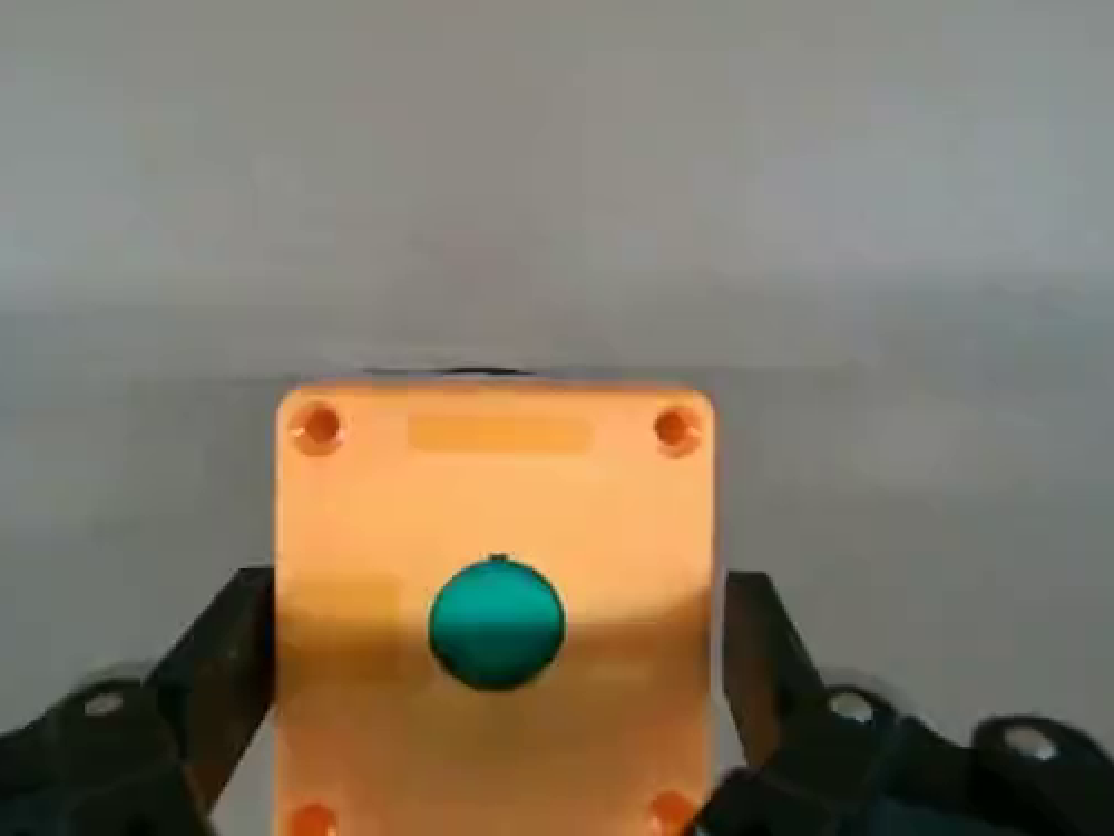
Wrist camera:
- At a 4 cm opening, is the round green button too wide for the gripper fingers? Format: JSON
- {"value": false}
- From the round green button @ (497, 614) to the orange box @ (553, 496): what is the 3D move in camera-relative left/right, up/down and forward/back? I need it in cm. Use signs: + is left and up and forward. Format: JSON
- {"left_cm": -0.9, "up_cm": 1.9, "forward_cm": 0.1}
